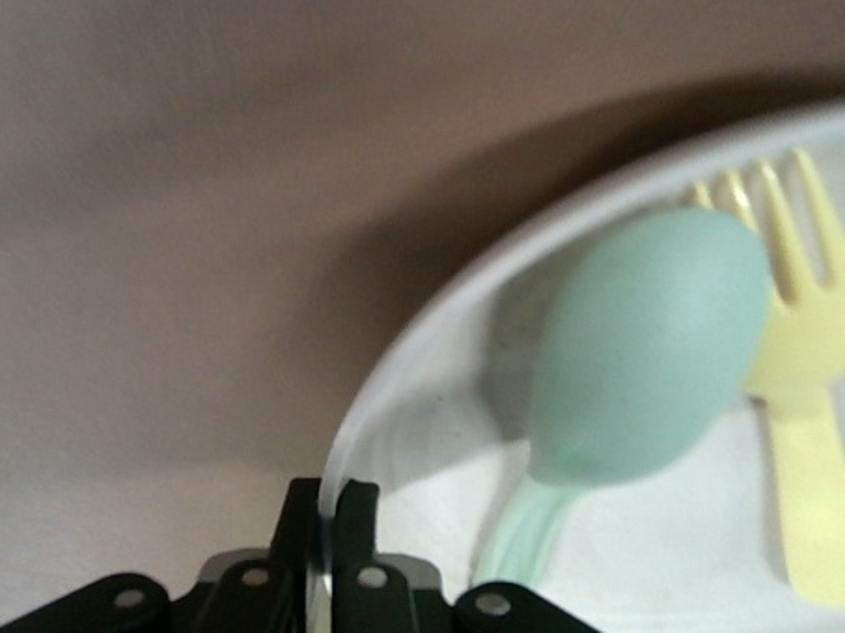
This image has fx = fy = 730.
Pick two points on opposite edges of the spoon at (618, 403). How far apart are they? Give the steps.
Real size ≈ 3.5 cm
Endpoints: (533, 375), (703, 432)
Size in the image = √((703 - 533)² + (432 - 375)²) = 179 px
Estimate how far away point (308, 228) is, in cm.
13.8
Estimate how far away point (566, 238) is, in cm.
12.4
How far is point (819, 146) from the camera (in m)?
0.112
